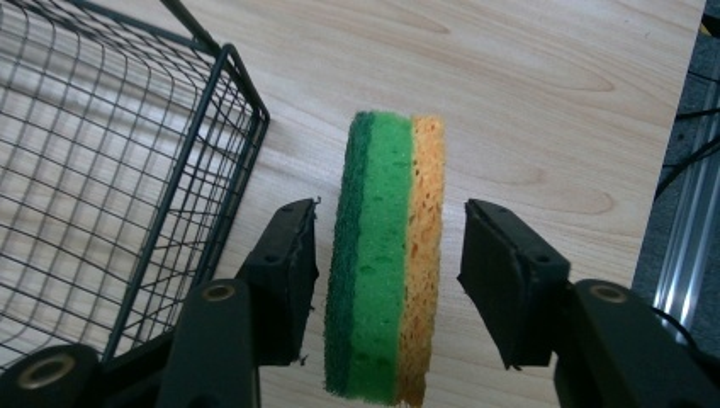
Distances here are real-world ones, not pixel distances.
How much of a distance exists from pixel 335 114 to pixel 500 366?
15.6 cm

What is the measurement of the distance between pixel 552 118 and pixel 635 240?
0.08 metres

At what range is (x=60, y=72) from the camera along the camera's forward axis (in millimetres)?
187

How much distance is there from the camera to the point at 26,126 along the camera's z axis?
7.26 inches

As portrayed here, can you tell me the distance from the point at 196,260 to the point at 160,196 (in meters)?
0.04

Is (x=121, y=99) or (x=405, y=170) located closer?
(x=405, y=170)

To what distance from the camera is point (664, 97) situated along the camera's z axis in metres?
0.21

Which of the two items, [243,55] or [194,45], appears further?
[243,55]

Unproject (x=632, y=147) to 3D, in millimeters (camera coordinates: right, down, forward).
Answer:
(151, -31, 202)

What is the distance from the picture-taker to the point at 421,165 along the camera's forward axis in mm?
88

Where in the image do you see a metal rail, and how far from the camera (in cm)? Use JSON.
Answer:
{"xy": [688, 230], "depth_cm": 78.2}

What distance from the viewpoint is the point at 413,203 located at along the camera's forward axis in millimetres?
86

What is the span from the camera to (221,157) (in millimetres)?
188

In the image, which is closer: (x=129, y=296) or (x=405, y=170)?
(x=405, y=170)

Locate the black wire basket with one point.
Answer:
[172,211]

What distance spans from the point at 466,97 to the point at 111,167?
0.616ft

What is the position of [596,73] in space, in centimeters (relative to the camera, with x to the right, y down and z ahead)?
(13.3, -7.2, 20.4)

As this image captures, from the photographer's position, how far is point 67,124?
18.6 cm

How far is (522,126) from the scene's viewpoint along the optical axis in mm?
200
